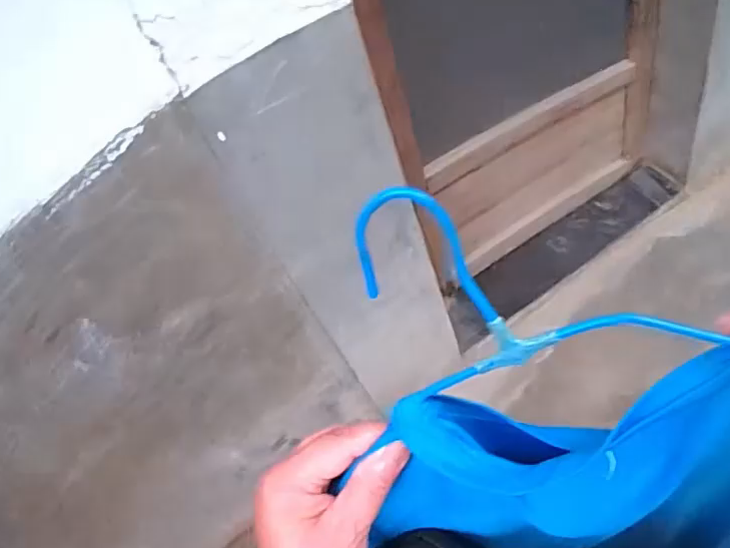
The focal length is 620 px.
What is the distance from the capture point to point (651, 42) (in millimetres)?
1354

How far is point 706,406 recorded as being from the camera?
0.258 meters

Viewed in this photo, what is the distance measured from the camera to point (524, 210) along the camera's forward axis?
1.531 m

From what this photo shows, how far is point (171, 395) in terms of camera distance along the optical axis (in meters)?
1.051

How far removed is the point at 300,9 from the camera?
749 mm

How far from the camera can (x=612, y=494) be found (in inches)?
12.32

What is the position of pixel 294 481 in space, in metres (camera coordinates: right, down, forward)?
(-0.041, 0.108, 0.313)

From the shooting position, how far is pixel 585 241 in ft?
5.389

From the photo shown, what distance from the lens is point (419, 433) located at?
0.301m

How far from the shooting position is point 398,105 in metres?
1.161

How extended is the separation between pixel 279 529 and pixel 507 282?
1.407 meters

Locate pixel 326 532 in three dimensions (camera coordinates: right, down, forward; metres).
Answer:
(-0.025, 0.133, 0.303)

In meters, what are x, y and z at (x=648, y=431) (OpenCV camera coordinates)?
(0.141, 0.079, 0.277)
